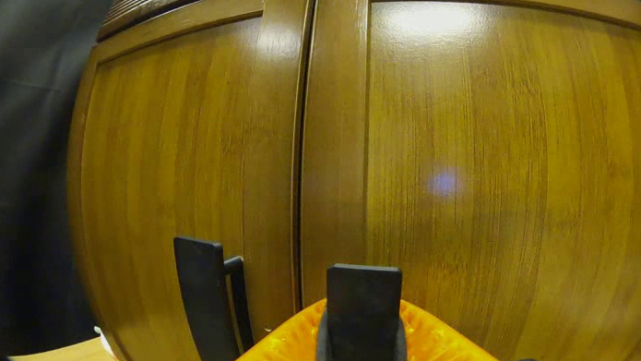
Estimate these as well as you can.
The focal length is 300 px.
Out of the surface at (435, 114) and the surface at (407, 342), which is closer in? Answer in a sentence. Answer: I'd say the surface at (407, 342).
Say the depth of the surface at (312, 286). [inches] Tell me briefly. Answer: Approximately 6.3 inches.
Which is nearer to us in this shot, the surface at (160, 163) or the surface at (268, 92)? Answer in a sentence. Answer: The surface at (268, 92) is in front.
